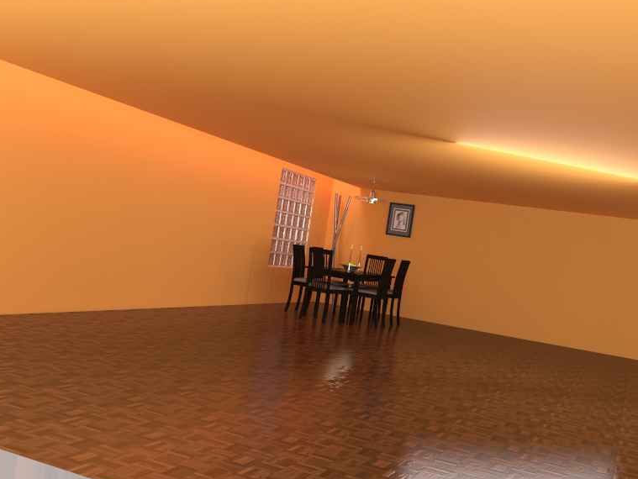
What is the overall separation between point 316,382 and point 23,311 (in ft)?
8.24

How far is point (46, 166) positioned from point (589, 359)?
6.09 m

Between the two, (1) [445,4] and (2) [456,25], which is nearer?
(1) [445,4]

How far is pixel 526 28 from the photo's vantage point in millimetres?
2596

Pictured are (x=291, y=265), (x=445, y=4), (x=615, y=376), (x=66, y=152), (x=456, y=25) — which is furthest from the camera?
(x=291, y=265)

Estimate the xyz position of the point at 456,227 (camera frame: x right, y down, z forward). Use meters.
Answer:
(1.87, -0.16, 10.09)

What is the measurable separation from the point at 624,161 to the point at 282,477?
3.50m

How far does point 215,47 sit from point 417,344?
4.60m

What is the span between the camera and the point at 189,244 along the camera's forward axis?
7.66 metres

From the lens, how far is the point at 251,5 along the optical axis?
280 cm

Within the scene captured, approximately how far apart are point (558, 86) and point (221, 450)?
2.13 meters

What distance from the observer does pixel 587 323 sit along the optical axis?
9352 millimetres

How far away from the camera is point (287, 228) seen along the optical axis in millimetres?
9701

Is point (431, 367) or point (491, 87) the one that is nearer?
point (491, 87)

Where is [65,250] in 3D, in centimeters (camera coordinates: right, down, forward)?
(-205, 9, 604)

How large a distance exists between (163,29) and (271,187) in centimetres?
577

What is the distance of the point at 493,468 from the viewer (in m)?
3.26

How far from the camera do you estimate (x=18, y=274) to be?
5.63 metres

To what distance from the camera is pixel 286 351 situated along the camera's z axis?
5.73 metres

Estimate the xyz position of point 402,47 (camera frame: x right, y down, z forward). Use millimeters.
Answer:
(341, -785, 3065)

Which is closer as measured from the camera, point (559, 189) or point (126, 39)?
point (126, 39)

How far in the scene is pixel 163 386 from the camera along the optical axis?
12.9 feet

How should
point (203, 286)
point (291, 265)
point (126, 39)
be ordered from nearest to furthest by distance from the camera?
1. point (126, 39)
2. point (203, 286)
3. point (291, 265)
